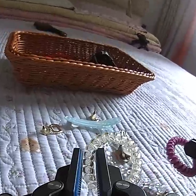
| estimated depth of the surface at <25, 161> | 140 mm |
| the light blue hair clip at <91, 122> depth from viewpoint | 222 mm |
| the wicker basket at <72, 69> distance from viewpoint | 239 mm |
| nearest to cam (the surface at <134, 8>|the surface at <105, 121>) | the surface at <105, 121> |
